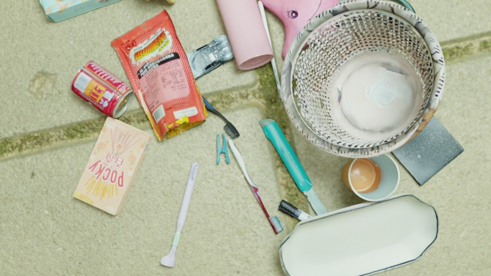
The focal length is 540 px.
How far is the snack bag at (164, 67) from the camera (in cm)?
94.9
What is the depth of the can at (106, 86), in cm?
95.3
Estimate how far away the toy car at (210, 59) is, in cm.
96.2
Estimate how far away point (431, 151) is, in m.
0.931
